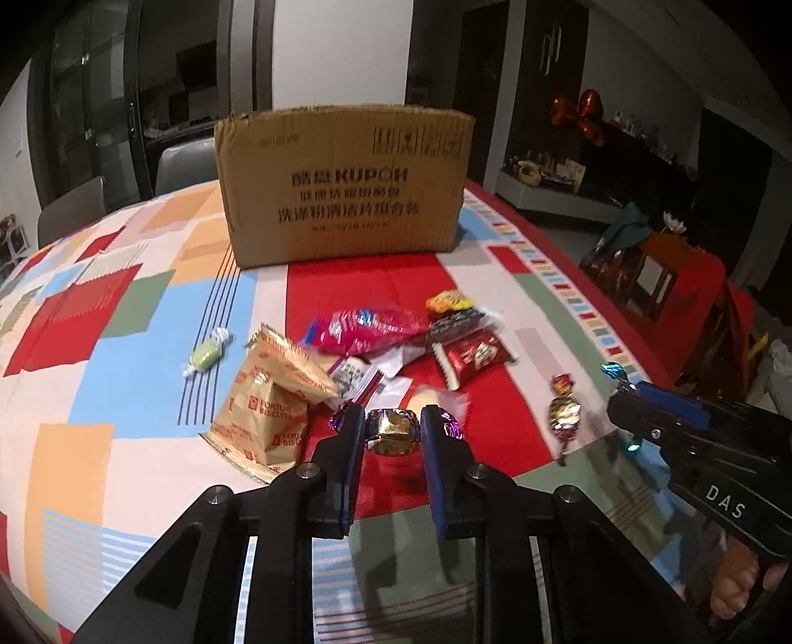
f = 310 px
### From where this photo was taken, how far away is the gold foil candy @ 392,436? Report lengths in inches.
Somewhere near 4.4 inches.

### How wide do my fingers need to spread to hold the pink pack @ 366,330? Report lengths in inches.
Close to 1.2 inches.

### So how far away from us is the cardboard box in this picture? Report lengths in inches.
Somewhere near 9.8 inches.

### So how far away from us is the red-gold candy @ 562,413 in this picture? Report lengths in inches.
The red-gold candy @ 562,413 sits about 6.8 inches away.

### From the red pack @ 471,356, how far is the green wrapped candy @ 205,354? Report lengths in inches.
7.4 inches or so.

